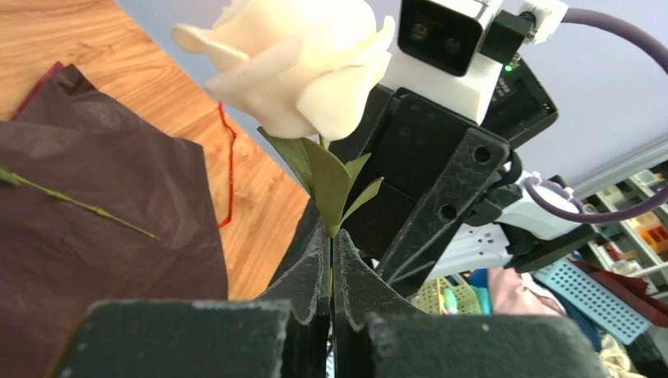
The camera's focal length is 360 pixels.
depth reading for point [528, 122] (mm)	241
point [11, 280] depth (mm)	301
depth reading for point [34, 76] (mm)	438
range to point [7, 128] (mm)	374
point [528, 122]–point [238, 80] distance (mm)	217
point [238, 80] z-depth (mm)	92
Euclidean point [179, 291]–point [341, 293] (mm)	399
